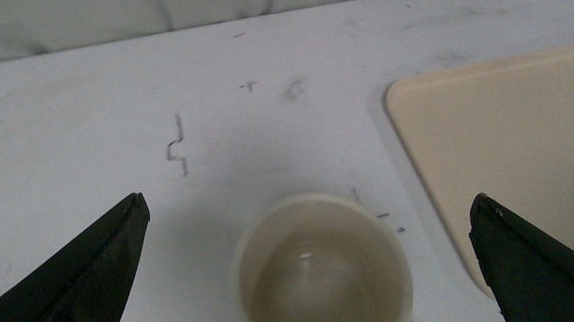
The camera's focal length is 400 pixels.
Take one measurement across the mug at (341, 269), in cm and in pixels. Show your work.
True span: about 9.5 cm
Edges: (233, 269), (409, 269)
Span in pixels = 409 - 233 = 176 px
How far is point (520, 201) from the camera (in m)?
0.315
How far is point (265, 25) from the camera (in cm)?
47.4
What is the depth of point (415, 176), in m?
0.337
